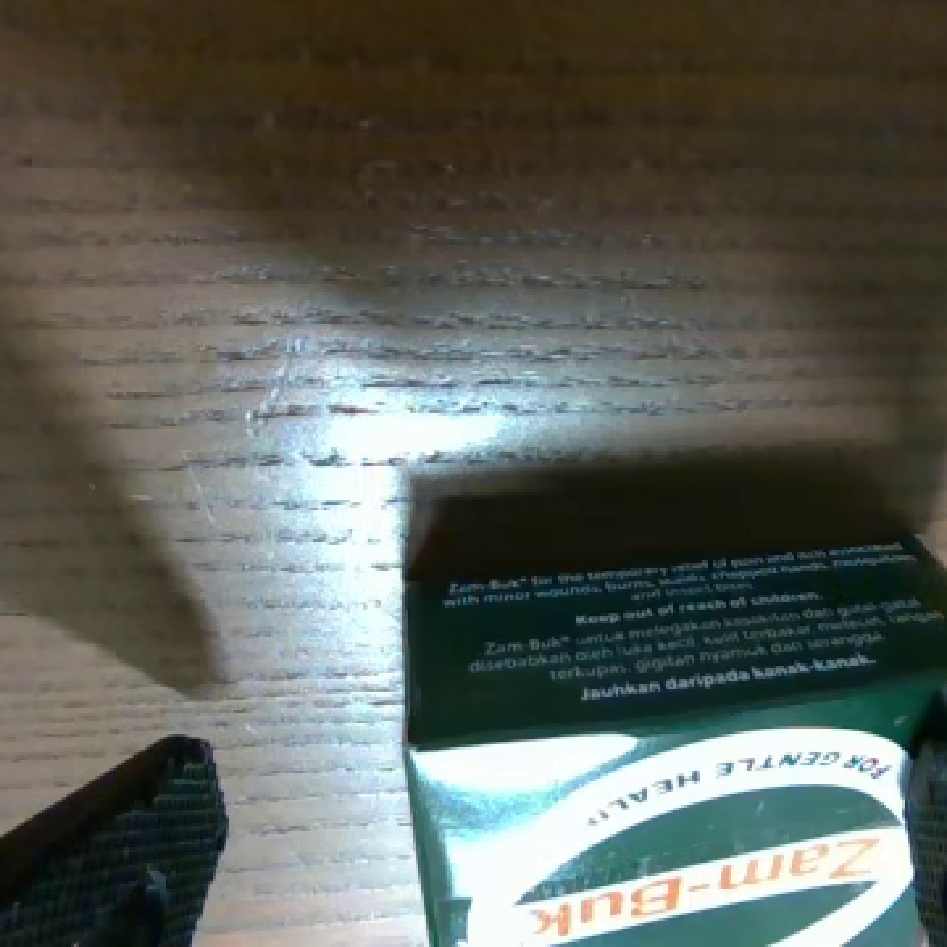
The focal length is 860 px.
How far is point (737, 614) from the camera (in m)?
0.092
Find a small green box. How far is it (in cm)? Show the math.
Location: (669, 708)
Edge pixels: (408, 748), (913, 740)
Size in the image = sqrt((913 - 408)**2 + (748 - 740)**2) = 505 px
Real size ~ 5.0 cm
Distance = focal length * real size / size in the image = 860 * 5.0 / 505 = 8.5 cm
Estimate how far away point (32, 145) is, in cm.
6.7
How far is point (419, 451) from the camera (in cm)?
8.9
